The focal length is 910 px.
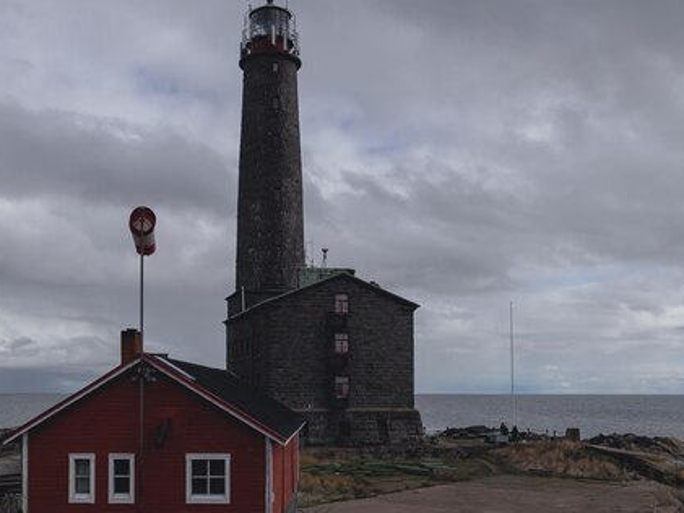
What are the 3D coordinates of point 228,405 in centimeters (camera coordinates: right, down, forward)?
(-271, 355, 2186)

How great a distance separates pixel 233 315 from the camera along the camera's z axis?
190ft

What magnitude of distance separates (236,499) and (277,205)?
34412 mm

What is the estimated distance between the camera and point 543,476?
43503 mm

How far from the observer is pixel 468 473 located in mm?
44293

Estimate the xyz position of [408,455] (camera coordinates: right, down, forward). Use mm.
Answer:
(3674, 10979, 50148)

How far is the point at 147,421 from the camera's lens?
2215 centimetres

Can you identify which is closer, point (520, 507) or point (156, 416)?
point (156, 416)

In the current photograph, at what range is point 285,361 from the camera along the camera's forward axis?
5048cm

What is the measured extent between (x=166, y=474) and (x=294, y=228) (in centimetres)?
3456

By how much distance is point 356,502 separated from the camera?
34.7m

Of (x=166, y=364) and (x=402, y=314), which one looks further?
(x=402, y=314)

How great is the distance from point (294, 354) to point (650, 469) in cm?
1948

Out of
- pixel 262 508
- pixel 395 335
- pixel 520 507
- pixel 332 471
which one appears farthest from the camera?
pixel 395 335

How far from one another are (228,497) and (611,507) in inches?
615

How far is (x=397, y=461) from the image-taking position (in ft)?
157

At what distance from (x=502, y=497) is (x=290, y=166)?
88.0 ft

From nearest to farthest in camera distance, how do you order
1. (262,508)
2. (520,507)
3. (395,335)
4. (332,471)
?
(262,508), (520,507), (332,471), (395,335)

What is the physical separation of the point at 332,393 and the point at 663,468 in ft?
58.2

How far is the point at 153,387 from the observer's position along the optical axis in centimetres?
2222

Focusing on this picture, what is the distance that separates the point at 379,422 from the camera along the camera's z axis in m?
51.1

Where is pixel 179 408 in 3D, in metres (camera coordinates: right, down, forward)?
(-3.93, 3.68, 22.18)

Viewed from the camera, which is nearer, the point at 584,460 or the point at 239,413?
the point at 239,413
